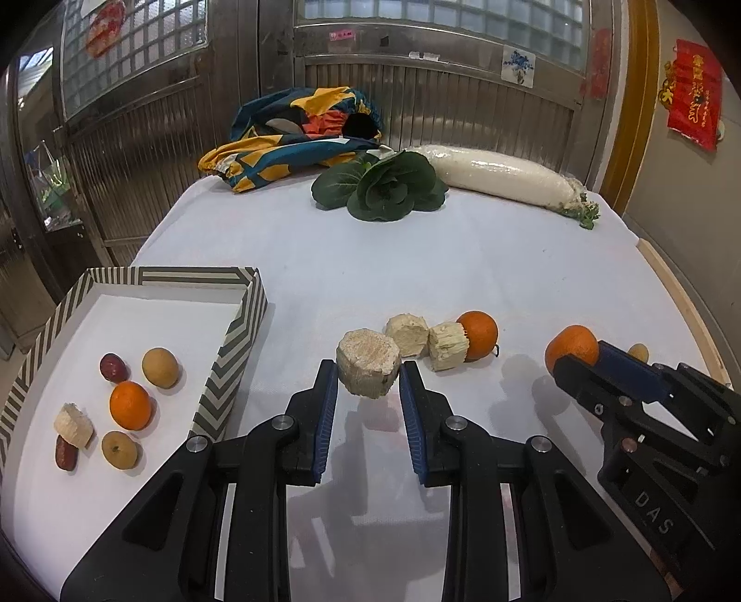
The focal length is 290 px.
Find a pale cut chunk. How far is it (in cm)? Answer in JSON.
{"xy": [369, 358], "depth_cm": 11.4}
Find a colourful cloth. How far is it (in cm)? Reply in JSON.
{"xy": [276, 151], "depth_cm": 35.9}
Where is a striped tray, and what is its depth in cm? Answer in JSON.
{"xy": [220, 391], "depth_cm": 13.4}
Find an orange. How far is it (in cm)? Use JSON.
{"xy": [482, 333], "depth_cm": 16.5}
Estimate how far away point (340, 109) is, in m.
0.407
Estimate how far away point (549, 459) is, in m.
0.057
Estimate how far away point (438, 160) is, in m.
0.366
